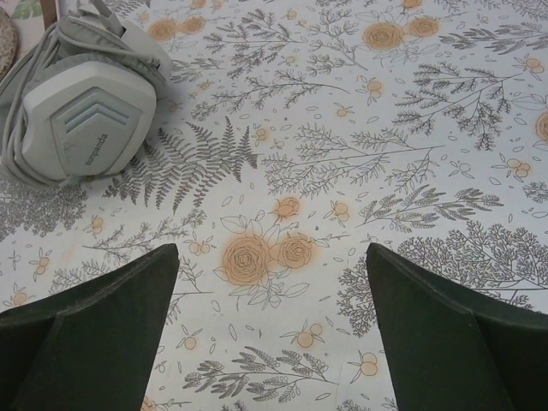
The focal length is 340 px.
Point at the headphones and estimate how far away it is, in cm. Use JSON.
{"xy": [79, 98], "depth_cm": 25.8}
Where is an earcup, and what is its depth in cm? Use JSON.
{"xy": [82, 32], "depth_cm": 27.9}
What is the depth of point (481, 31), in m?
0.324
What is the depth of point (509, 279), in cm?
23.7
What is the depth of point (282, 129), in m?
0.322
